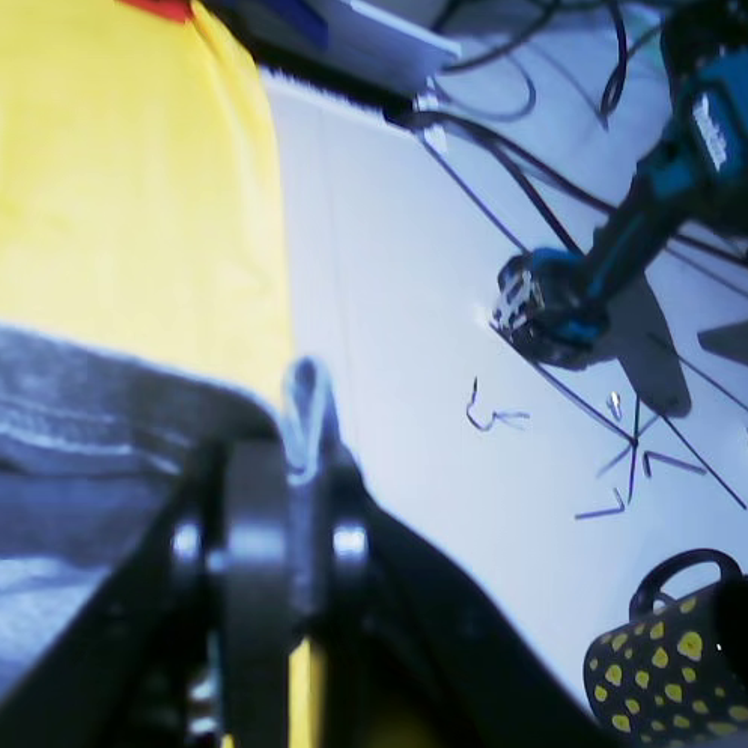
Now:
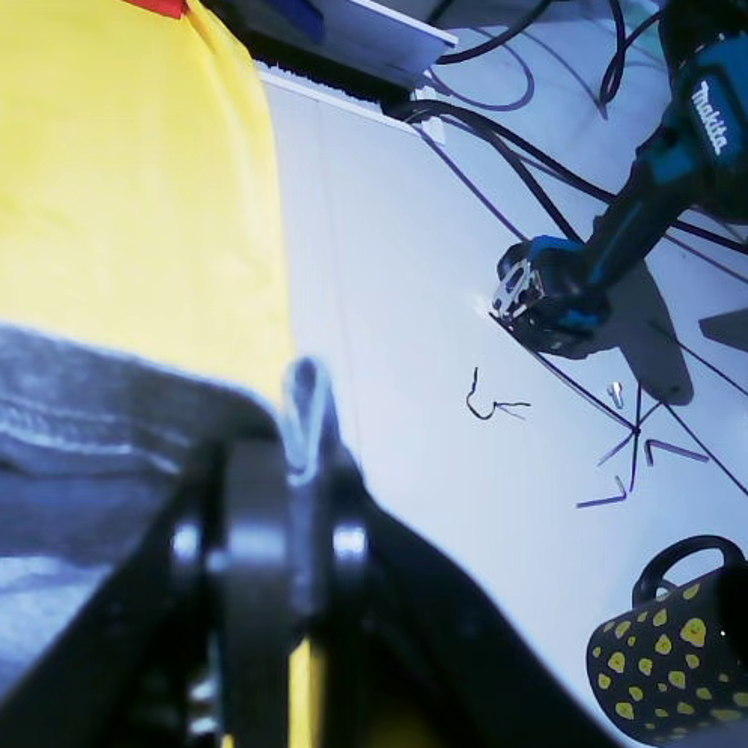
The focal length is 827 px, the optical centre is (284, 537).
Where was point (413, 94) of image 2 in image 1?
[415, 103]
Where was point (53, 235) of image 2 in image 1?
[56, 240]
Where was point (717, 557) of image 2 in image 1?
[713, 571]
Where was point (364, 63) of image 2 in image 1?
[367, 72]
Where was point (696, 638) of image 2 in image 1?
[692, 652]
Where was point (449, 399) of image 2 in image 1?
[449, 409]
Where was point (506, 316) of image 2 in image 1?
[506, 327]
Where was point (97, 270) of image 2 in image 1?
[99, 275]
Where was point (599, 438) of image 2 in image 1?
[598, 450]
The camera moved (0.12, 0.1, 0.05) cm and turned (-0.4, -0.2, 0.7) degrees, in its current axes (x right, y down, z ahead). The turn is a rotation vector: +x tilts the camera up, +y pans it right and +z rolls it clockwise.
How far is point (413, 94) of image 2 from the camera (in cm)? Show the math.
Same point in image 1: (415, 103)
Lens distortion: small
Without the rotation = (415, 103) rotated by (0.4, 0.2, -0.7) degrees = (413, 94)
Disparity in x = 413 − 413 = 0 px, too small to triangulate
Depth by eye ≈ 71.6 cm
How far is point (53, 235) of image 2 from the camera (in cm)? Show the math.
Same point in image 1: (56, 240)
Lens distortion: small
Without the rotation = (56, 240) rotated by (0.4, 0.2, -0.7) degrees = (55, 237)
Disparity in x = 55 − 53 = 2 px, too small to triangulate
Depth by eye ≈ 48.3 cm
